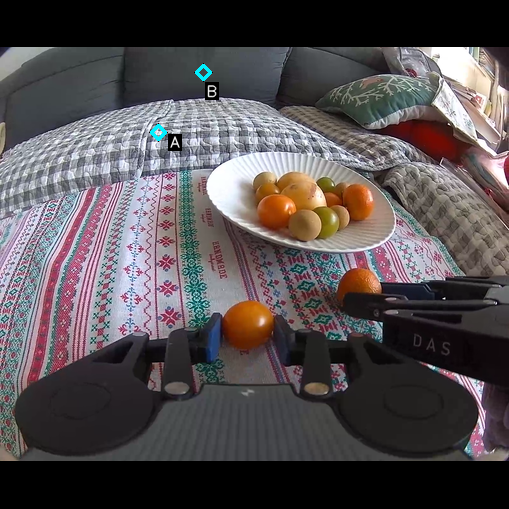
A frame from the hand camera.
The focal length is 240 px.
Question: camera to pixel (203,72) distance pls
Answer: approx. 23.0 inches

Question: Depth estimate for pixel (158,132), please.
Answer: approx. 12.8 inches

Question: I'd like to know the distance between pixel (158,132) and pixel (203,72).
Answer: approx. 19.5 inches

